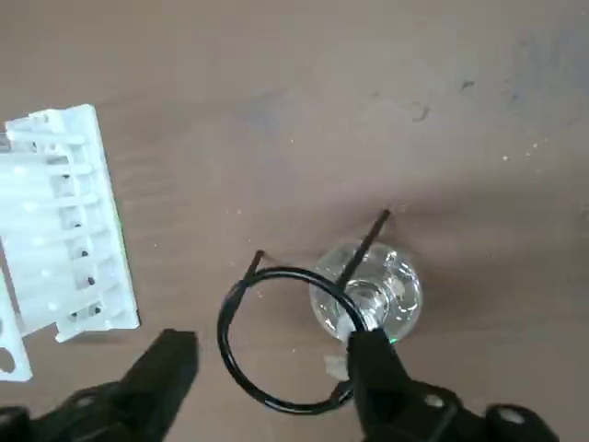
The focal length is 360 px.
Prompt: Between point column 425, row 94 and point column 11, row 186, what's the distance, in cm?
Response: About 34.1 centimetres

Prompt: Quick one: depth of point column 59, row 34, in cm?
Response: About 32.5 centimetres

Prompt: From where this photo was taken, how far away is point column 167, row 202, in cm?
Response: About 32.7 centimetres

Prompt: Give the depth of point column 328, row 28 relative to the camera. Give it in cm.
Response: About 26.4 centimetres

